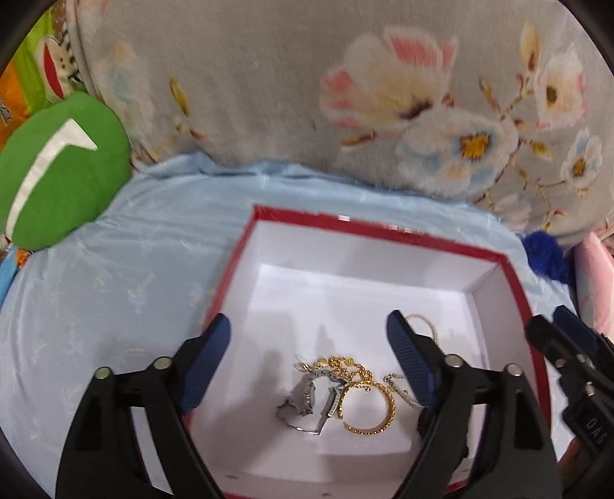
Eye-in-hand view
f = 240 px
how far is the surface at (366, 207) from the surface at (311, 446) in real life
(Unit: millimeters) 347
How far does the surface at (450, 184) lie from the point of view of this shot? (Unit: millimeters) 368
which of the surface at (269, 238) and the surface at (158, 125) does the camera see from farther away surface at (158, 125)
